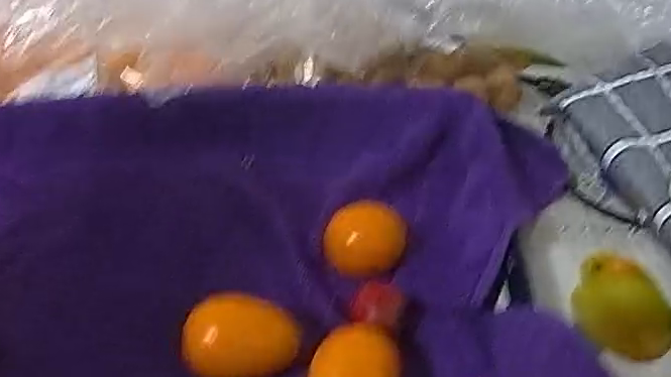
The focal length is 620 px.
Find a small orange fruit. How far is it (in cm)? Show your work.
Position in the image: (236, 336)
Edges: (183, 338), (300, 338)
Apparent size = 300 - 183 = 117 px
Real size ~ 4.2 cm
Distance from the camera = focal length * real size / apparent size = 620 * 4.2 / 117 = 22.3 cm
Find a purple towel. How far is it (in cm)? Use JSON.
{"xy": [97, 218], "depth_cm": 29.9}
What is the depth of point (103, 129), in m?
0.33
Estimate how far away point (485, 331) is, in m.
0.23
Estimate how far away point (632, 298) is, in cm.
24.8
